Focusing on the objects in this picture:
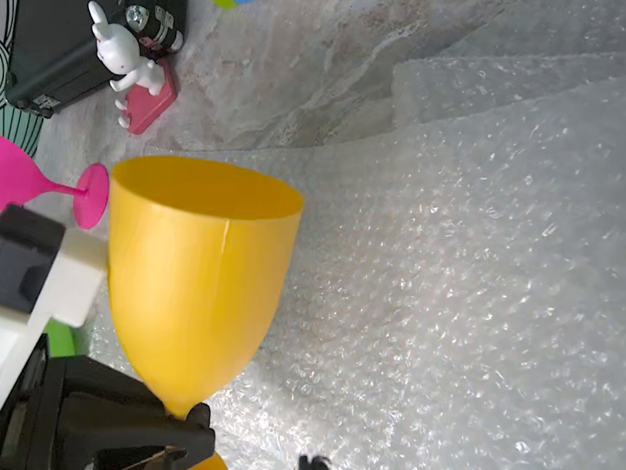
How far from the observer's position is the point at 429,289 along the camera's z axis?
26.1 cm

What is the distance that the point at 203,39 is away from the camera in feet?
1.34

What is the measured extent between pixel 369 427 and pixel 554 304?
113mm

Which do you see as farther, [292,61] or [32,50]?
[32,50]

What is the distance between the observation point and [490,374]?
239 mm

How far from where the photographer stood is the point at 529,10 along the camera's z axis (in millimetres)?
266

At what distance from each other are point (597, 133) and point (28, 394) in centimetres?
29.1

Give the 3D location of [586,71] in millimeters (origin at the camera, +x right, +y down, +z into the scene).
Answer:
(129, -75, 247)

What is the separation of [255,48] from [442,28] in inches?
6.03

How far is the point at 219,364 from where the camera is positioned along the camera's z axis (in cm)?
17.6

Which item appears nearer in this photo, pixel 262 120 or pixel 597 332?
pixel 597 332

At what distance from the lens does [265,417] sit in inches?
11.82

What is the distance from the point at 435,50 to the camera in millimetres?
289

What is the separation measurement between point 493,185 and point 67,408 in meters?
0.24

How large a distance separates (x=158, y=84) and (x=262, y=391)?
0.29m

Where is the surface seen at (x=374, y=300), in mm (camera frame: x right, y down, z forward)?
(34, 37, 275)

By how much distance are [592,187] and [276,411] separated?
21.0 cm

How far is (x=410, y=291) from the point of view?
0.872 ft

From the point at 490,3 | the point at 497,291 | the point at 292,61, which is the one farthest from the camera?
the point at 292,61

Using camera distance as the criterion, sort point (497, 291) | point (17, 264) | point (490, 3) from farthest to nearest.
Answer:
1. point (490, 3)
2. point (497, 291)
3. point (17, 264)

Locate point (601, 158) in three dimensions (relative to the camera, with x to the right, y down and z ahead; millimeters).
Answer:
(130, -33, 236)

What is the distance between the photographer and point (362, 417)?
0.27 m

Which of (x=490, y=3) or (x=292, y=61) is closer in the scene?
(x=490, y=3)
